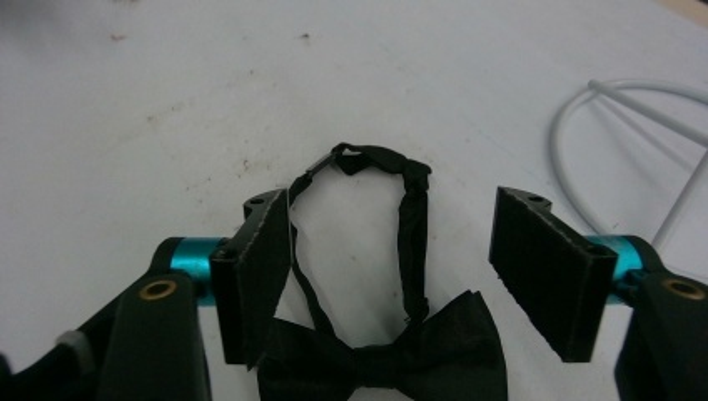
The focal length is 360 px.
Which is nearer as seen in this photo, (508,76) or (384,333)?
(384,333)

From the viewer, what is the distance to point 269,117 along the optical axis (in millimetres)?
223

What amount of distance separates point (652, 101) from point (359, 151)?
0.190 metres

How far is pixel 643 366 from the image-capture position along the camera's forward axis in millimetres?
60

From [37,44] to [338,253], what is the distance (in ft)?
0.894

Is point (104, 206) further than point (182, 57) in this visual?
No

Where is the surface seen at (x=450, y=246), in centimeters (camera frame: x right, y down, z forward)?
(4.8, 2.3, 18.0)

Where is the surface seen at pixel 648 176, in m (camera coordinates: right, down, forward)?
(0.164, -0.013, 0.200)

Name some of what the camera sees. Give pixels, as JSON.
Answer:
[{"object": "black bow tie", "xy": [379, 351]}]

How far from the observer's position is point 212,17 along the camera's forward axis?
10.79 inches

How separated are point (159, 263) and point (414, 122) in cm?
17.5

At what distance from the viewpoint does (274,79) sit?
0.788 ft

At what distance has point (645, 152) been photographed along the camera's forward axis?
208 millimetres

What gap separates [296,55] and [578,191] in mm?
195

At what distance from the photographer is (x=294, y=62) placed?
0.248 metres

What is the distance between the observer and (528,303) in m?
0.090

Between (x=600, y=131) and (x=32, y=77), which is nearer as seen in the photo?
(x=600, y=131)

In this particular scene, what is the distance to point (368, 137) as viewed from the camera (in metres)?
0.215
